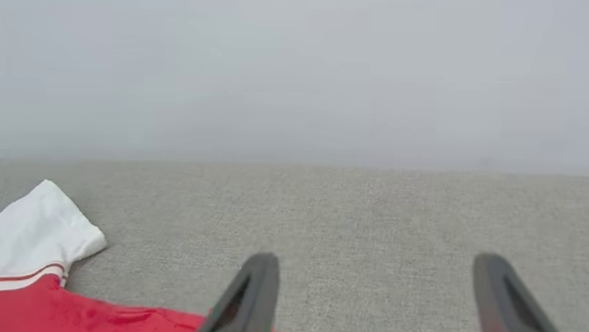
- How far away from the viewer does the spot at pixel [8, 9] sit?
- The depth at the spot at pixel [8, 9] is 685 mm.
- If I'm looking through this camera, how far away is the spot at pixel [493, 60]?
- The range from the camera to the spot at pixel [493, 60] is 528 mm.
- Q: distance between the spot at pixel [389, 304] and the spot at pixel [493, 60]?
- The segment joining the spot at pixel [389, 304] and the spot at pixel [493, 60] has a length of 345 mm.
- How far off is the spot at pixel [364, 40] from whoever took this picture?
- The range from the camera to the spot at pixel [364, 40] is 561 mm.
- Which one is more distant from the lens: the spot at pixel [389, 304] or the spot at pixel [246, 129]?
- In terms of distance to the camera, between the spot at pixel [389, 304] and the spot at pixel [246, 129] the larger belongs to the spot at pixel [246, 129].
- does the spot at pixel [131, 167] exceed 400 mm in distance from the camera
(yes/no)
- Yes.
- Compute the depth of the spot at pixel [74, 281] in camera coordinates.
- The distance between the lens and the spot at pixel [74, 281] is 364 mm.
